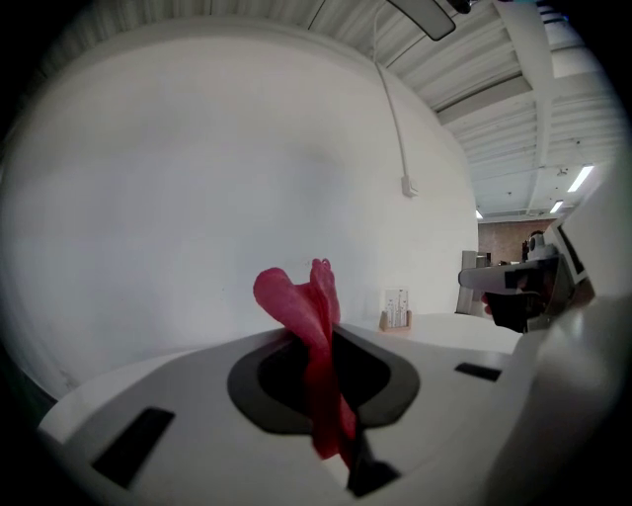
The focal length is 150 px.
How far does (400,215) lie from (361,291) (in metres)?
0.38

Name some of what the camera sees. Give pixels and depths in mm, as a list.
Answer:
- cloth (309,336): 85 mm
- card holder (396,308): 436 mm

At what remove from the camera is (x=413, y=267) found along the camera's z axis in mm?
660

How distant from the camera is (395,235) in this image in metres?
0.60

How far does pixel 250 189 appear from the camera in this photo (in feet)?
1.22

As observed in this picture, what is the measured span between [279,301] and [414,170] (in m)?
0.93

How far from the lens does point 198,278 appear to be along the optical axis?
0.32m

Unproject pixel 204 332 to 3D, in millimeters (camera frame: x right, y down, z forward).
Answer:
(-304, 216, 322)

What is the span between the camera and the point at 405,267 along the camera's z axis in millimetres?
633

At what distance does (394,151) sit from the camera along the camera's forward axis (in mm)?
603

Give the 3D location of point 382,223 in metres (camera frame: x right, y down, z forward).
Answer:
(0.267, -0.118, 0.567)

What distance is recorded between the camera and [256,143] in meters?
0.37

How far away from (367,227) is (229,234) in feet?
1.50

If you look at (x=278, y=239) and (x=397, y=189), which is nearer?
(x=278, y=239)

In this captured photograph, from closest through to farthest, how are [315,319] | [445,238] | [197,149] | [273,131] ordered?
[315,319] < [197,149] < [273,131] < [445,238]

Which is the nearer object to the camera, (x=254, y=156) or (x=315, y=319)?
(x=315, y=319)

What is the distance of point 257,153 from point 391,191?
1.798ft

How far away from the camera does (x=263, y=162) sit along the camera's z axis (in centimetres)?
38.0
